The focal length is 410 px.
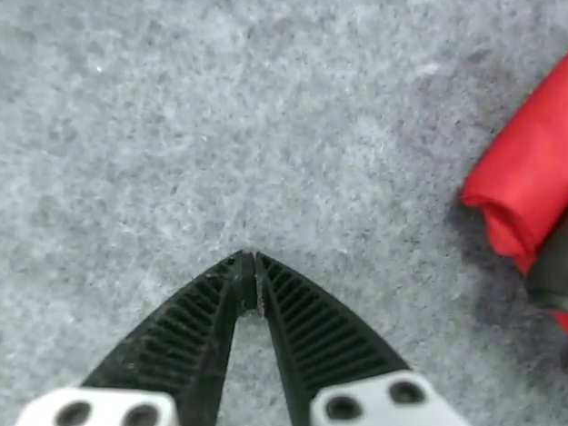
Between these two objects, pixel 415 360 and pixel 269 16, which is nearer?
pixel 269 16

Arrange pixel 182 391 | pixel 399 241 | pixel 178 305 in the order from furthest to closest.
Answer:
pixel 399 241
pixel 178 305
pixel 182 391

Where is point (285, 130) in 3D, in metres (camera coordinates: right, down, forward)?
(0.001, -0.023, 0.117)

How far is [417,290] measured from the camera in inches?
5.35

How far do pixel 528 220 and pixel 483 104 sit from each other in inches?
1.56

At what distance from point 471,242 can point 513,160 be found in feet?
0.11

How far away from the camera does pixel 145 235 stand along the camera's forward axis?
0.384 feet

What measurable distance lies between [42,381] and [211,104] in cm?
9.3

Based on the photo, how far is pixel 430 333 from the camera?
14.1 cm

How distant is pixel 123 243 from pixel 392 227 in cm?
8.0

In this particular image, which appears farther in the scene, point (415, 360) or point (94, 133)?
point (415, 360)

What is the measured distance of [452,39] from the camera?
0.385 ft

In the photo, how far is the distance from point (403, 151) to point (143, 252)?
0.268 ft

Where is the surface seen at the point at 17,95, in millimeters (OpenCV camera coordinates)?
(-67, -29, 103)

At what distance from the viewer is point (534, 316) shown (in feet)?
0.48

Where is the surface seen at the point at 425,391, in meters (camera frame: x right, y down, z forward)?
(0.026, 0.033, 0.078)

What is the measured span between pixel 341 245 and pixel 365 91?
0.152ft

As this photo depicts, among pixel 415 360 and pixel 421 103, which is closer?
pixel 421 103

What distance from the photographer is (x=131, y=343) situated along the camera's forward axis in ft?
0.30

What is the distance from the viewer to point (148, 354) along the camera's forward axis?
0.09 meters

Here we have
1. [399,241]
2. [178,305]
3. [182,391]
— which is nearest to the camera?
[182,391]

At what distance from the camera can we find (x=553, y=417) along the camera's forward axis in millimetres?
160

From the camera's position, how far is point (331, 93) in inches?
4.57
